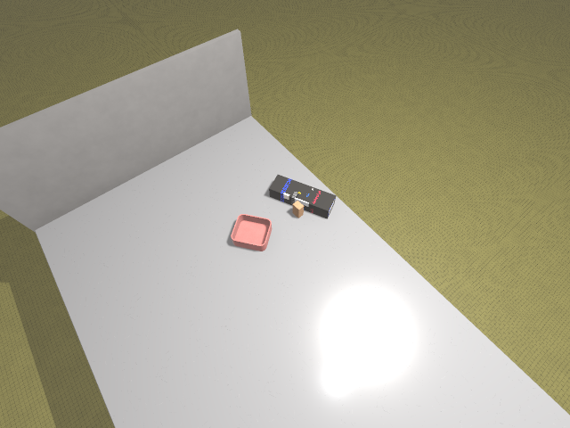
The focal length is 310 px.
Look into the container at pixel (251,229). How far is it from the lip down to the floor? 4.0 centimeters
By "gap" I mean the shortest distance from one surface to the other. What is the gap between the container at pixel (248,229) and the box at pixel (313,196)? 10.8 centimeters
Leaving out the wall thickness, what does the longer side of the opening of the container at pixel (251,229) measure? 11.2 centimeters
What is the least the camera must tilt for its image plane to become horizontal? 31 deg
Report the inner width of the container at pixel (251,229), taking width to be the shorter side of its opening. 9.8 centimeters
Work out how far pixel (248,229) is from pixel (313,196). 25.2 centimeters
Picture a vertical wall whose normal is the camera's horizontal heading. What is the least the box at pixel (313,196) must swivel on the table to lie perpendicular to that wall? 64 deg
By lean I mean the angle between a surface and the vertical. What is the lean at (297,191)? 90 deg
